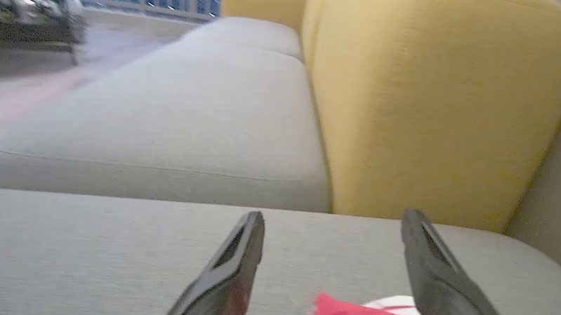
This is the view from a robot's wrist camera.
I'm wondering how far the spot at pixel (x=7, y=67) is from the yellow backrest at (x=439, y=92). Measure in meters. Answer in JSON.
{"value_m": 2.236}
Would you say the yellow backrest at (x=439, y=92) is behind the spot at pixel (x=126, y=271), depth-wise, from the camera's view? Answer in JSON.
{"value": true}
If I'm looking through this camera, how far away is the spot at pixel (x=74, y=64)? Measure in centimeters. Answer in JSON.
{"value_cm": 211.6}
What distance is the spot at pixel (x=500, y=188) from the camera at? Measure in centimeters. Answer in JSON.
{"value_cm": 49.1}
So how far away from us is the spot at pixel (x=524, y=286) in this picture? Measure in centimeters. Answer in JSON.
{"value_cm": 34.1}
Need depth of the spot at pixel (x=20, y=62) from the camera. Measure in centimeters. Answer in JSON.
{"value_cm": 203.8}
